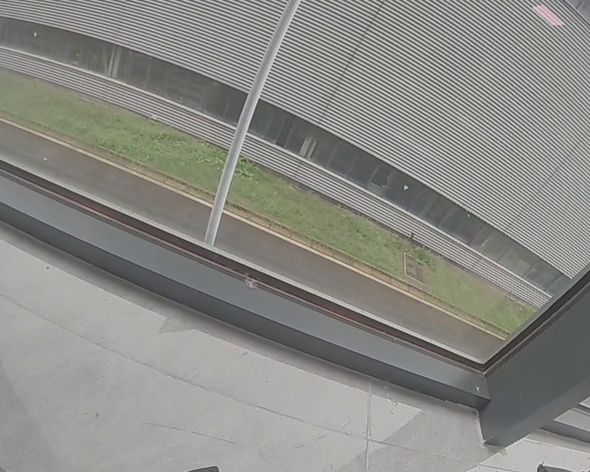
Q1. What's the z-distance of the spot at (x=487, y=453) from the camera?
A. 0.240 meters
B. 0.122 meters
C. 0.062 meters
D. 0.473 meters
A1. D. 0.473 meters

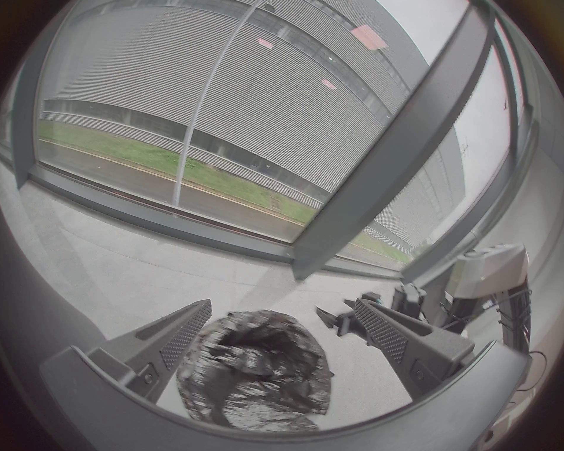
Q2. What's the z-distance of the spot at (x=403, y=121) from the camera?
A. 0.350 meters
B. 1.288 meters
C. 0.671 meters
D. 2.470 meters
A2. A. 0.350 meters

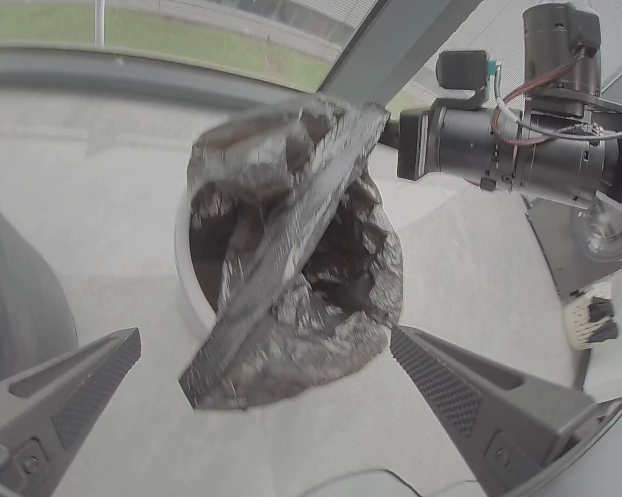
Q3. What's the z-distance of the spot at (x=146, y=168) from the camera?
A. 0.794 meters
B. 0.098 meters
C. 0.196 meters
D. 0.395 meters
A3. D. 0.395 meters

